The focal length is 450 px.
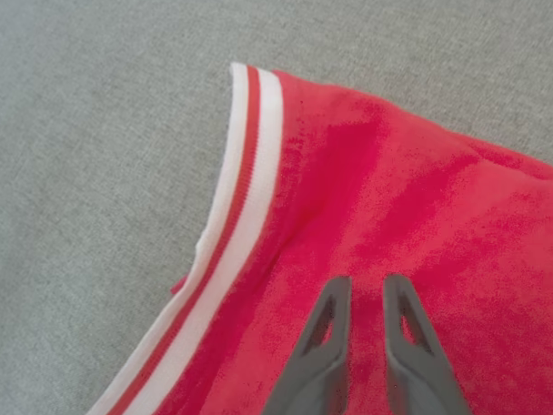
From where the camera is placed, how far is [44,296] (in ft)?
0.755

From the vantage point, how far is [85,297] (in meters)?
0.217

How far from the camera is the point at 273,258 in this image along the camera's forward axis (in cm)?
14.5

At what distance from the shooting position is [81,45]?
293mm

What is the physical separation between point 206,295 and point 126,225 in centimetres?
8.9

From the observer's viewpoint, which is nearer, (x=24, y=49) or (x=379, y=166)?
(x=379, y=166)

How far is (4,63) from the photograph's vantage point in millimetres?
328

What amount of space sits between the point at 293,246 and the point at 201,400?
57 millimetres

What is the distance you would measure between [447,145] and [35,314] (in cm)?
19.9

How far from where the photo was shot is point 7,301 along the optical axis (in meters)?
0.242

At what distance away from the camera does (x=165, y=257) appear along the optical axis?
0.662 ft

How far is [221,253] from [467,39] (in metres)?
0.128

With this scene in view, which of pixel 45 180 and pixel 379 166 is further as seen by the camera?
pixel 45 180

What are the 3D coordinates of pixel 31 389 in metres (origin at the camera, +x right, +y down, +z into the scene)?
(-0.107, 0.081, 0.214)

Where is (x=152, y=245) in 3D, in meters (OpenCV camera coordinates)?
(-0.052, 0.017, 0.208)

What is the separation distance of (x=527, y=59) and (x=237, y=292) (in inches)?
5.34

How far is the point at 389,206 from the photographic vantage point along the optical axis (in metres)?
0.131

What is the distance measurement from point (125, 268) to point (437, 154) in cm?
14.3

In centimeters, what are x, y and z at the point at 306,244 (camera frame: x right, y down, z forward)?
(0.9, 1.1, 14.3)

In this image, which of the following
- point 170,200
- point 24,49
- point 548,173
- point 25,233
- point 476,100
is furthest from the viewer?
point 24,49

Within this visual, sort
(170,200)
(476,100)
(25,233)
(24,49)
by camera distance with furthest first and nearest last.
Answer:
1. (24,49)
2. (25,233)
3. (170,200)
4. (476,100)

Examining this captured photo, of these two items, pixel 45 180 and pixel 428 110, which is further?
pixel 45 180

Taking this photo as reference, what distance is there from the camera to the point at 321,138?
0.461 feet
